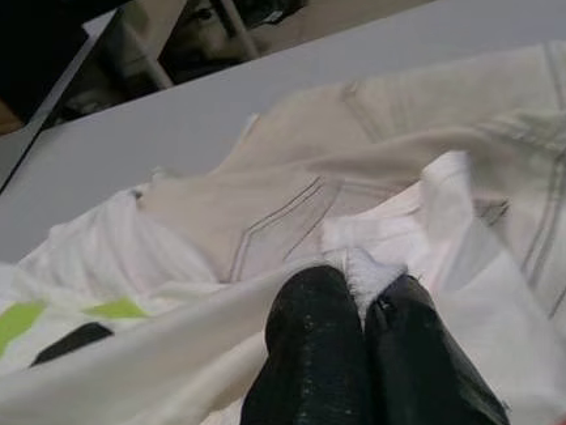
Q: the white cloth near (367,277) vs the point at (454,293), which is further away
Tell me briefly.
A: The point at (454,293) lies farther out.
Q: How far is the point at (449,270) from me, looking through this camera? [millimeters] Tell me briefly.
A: Maybe 267 millimeters.
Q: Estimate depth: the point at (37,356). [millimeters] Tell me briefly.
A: I'd say 388 millimeters.
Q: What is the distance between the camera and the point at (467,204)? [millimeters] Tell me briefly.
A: 302 millimeters or so.
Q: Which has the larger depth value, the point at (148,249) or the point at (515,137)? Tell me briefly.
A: The point at (148,249) lies farther out.
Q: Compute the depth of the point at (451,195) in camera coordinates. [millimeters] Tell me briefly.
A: 309 millimeters.
